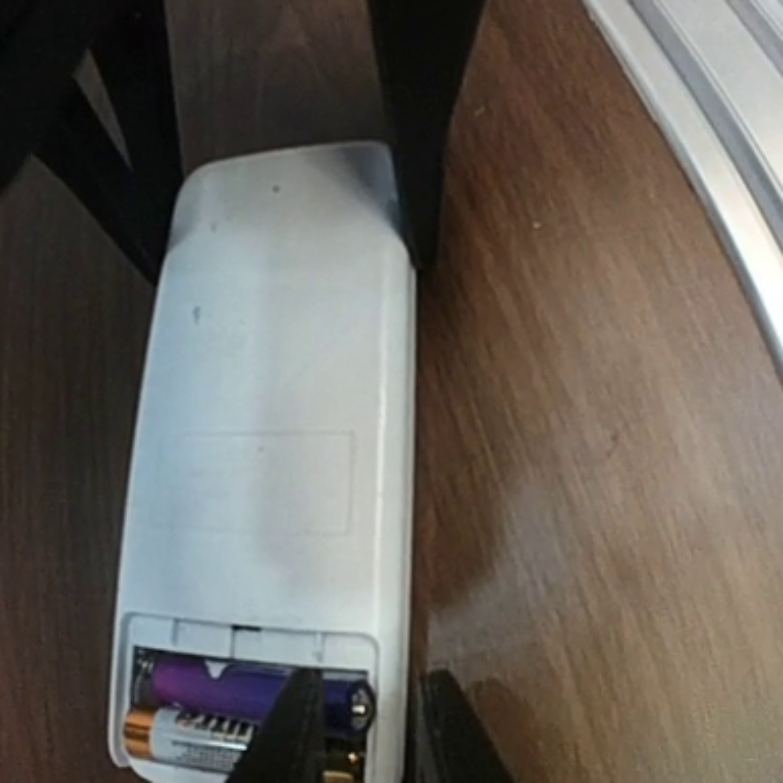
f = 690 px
distance, fingertips to the blue-purple battery	2.7 centimetres
